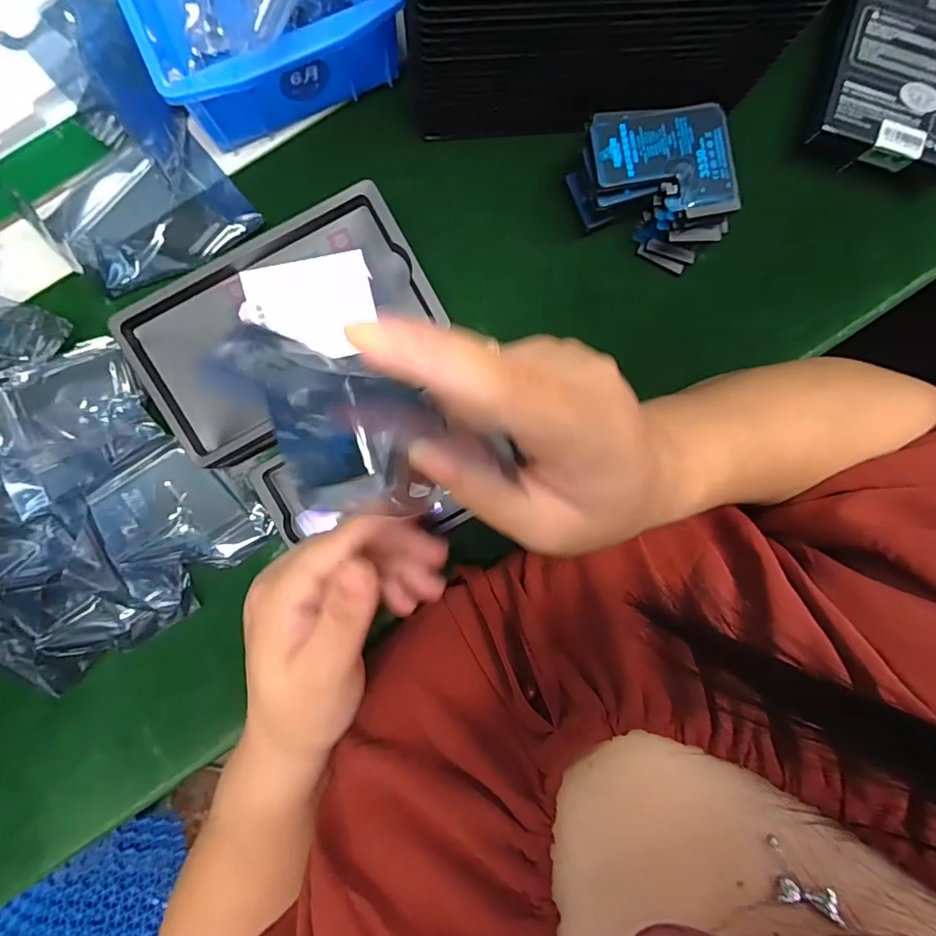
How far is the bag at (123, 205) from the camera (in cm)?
31.2
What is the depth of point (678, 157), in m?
0.28
